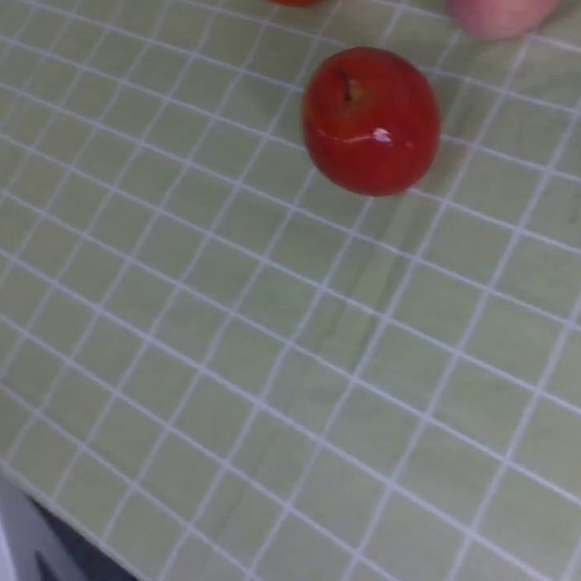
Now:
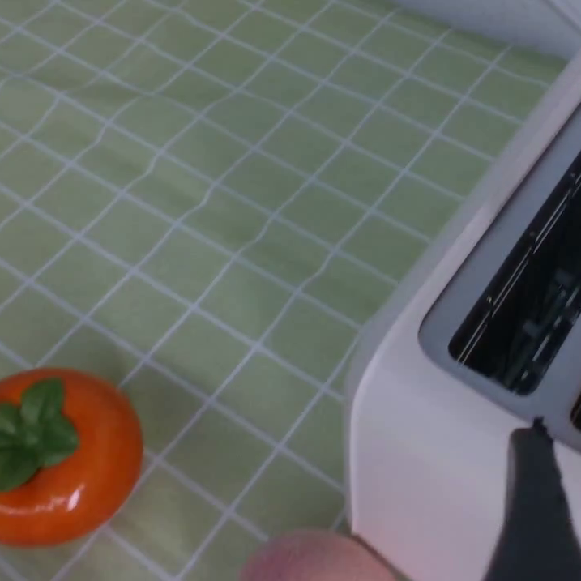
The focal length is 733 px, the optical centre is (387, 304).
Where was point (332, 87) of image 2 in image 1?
out of view
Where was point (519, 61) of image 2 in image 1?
out of view
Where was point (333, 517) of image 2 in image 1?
out of view
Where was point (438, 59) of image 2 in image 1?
out of view
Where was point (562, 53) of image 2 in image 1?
out of view
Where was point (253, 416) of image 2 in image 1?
out of view
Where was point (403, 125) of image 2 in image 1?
out of view
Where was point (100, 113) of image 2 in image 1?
out of view
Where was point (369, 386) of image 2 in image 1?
out of view
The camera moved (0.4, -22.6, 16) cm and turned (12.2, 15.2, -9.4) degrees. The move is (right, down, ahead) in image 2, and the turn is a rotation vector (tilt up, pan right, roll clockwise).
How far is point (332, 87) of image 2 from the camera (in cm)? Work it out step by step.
Match in image 1: out of view, so can't triangulate
Depth ≈ 55.8 cm
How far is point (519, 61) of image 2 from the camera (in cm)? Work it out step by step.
Match in image 1: out of view, so can't triangulate
Depth ≈ 56.7 cm
